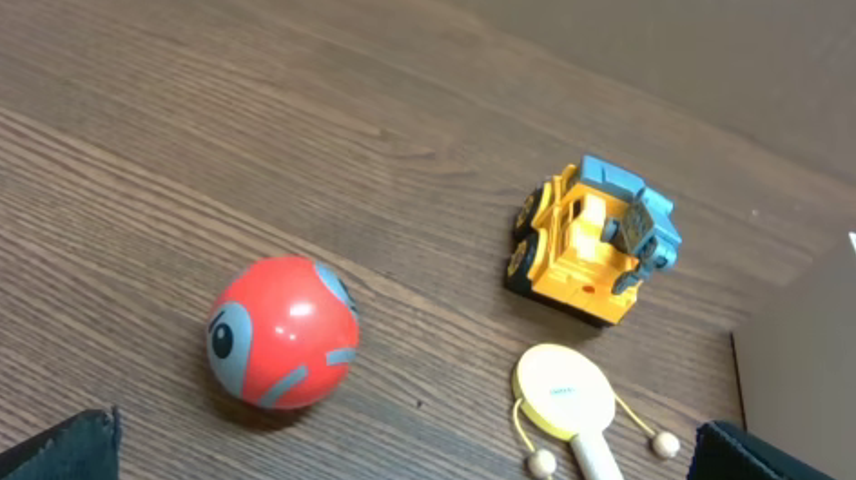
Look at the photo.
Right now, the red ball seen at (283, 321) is 12.0 cm from the gripper tips.
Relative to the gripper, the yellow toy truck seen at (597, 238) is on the right.
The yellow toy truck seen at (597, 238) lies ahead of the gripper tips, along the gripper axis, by 19.3 cm.
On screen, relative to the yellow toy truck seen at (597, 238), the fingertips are lower.
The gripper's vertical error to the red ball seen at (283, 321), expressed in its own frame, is 4.7 cm down.
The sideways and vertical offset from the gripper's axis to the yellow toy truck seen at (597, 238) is 9.4 cm right and 6.0 cm down.
